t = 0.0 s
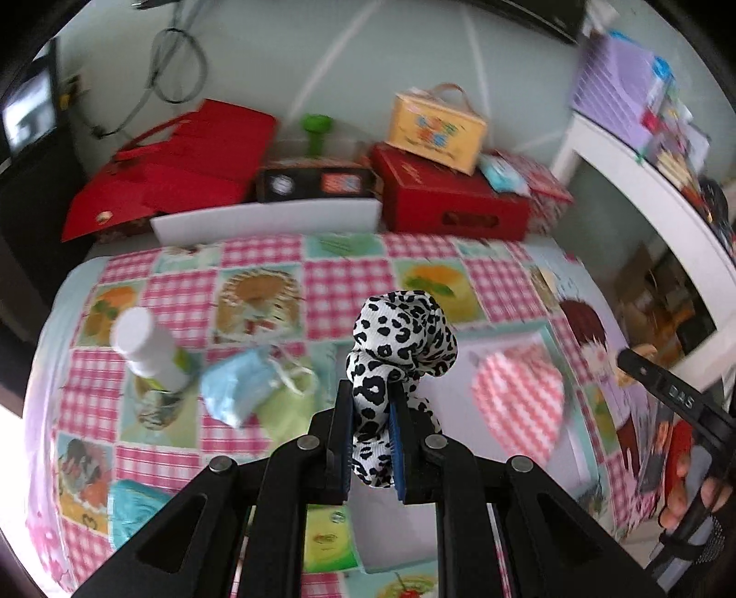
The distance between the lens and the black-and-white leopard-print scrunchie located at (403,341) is 109 mm.
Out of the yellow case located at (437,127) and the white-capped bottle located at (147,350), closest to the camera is the white-capped bottle.
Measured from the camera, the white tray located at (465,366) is 322 mm away.
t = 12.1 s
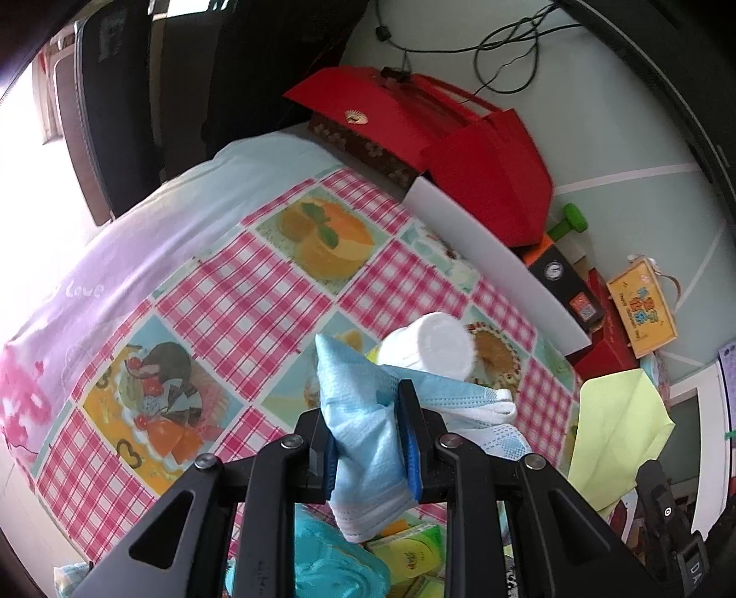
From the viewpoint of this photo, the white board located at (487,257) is 401 mm away.
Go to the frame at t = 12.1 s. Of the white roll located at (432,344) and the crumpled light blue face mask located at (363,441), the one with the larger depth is the white roll.
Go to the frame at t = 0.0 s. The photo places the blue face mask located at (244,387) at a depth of 255 mm.
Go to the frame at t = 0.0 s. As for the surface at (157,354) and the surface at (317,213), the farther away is the surface at (317,213).
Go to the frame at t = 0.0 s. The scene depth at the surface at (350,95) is 515 mm.
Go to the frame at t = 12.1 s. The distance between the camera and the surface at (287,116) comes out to 484 mm.
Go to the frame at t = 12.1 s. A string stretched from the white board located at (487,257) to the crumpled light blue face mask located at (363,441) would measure 388 mm.
